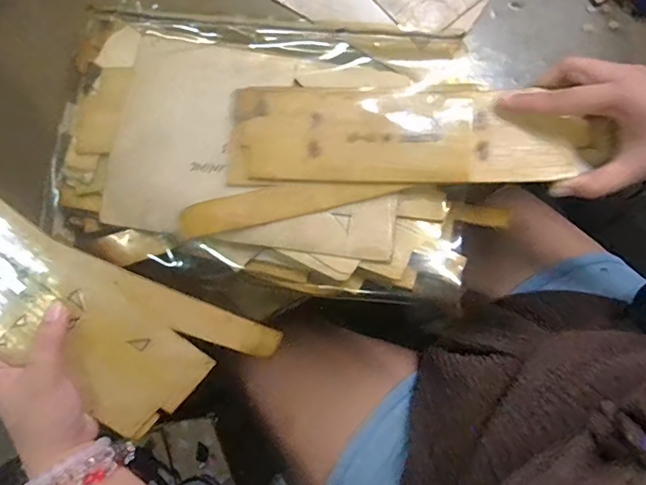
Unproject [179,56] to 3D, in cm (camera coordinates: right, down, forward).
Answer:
(-12.0, -15.5, 39.4)

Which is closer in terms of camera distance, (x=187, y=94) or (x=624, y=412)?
(x=624, y=412)

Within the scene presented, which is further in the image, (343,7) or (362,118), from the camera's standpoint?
(343,7)

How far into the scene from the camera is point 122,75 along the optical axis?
1.282ft

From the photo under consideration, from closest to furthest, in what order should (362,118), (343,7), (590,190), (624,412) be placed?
(624,412), (590,190), (362,118), (343,7)

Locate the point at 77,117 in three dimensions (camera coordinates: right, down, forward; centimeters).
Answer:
(-20.2, -10.3, 39.2)

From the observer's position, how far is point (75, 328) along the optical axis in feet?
1.101

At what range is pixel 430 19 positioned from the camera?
1.382 feet

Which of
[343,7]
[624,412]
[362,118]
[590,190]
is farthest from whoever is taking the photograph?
[343,7]

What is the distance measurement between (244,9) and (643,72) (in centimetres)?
31.5

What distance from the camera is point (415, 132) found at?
1.220 feet

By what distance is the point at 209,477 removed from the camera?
1.030 meters

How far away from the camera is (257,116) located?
380 millimetres

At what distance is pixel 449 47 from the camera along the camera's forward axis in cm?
40.4

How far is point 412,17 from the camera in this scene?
0.420m

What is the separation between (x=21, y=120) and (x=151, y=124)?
6.62 inches

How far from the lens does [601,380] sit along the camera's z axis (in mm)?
309

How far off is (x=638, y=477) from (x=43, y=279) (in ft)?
1.159

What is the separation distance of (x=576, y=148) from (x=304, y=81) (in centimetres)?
21.3

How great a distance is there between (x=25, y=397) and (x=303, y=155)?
0.835 feet

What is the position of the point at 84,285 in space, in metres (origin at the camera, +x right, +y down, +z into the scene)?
(-0.167, 0.030, 0.337)

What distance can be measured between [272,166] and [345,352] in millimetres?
240

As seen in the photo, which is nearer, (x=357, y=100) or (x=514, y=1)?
(x=357, y=100)
